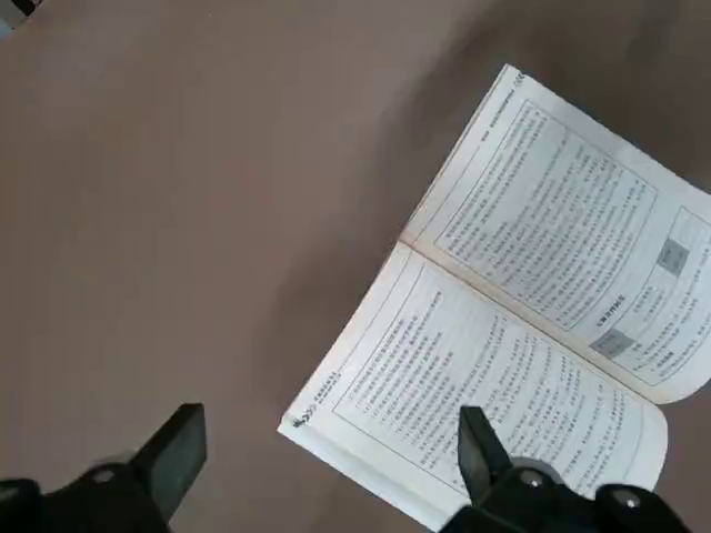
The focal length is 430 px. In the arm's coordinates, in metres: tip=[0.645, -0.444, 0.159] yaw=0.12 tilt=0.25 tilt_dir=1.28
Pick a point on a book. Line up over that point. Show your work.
Book: pixel (533, 322)
Going straight down, the gripper lands at: (328, 369)
Gap right in the image ~ 0.151 m
Gap up in the image ~ 0.030 m
Image right, in the arm's axes = (cos(yaw), sin(yaw)) = (cos(0.12), sin(0.12)) = (0.993, 0.120)
Image up, in the arm's axes = (-sin(yaw), cos(yaw)) = (-0.120, 0.993)
Move = gap right * image right + gap up * image up = 0.151 * (0.993, 0.120) + 0.030 * (-0.120, 0.993) = (0.146, 0.048) m
Goal = tip + move = (0.645, -0.444) + (0.146, 0.048) = (0.791, -0.396) m
Length of the move = sqrt(0.146**2 + 0.048**2) = 0.154 m
Lined up before moving (within 0.02 m)? 0.154 >= 0.02, so no
